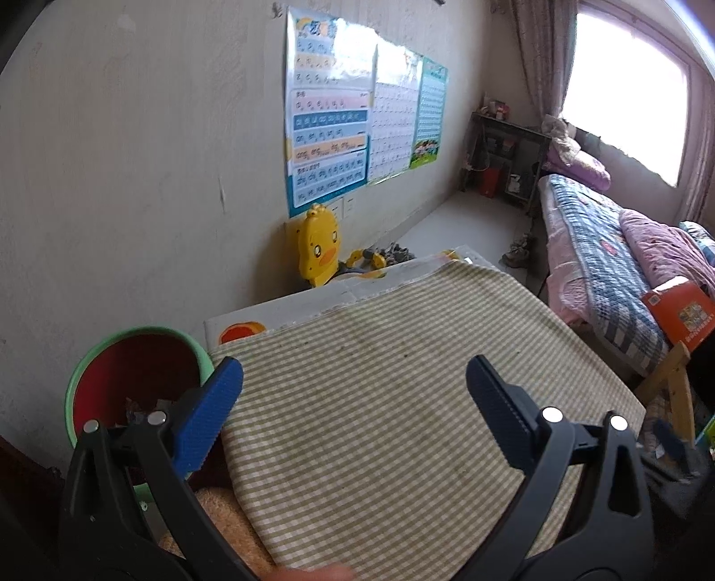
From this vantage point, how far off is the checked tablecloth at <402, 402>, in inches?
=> 11.5 in
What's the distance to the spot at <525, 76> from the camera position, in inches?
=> 63.7 in
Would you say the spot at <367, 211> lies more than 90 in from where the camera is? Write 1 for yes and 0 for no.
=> 0
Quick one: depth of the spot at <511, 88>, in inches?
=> 69.8 in
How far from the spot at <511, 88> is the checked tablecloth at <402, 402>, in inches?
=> 109.8 in
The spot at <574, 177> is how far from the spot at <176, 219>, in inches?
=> 92.4 in
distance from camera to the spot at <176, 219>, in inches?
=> 18.2 in
